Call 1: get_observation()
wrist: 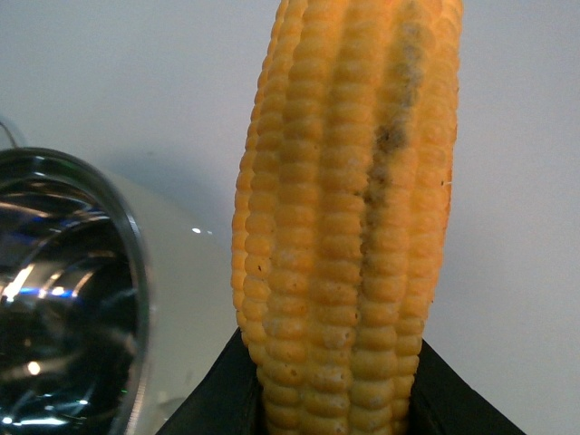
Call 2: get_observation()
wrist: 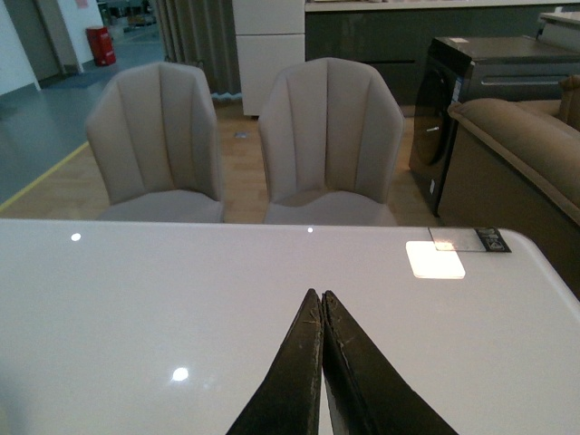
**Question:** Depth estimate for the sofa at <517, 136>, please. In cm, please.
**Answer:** 124.1

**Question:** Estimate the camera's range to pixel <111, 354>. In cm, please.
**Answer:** 48.9

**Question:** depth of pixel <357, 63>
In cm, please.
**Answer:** 114.5

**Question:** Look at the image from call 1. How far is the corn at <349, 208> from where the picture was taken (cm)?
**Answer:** 6.5

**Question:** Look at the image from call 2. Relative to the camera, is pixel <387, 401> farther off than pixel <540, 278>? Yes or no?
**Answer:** no

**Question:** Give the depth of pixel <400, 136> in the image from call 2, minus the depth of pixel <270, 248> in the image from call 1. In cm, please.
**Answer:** 111.3

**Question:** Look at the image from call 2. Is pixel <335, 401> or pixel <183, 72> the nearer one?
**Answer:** pixel <335, 401>

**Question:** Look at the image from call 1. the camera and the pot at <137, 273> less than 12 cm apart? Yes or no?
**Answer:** no

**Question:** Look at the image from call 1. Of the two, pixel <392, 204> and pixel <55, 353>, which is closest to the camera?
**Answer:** pixel <392, 204>

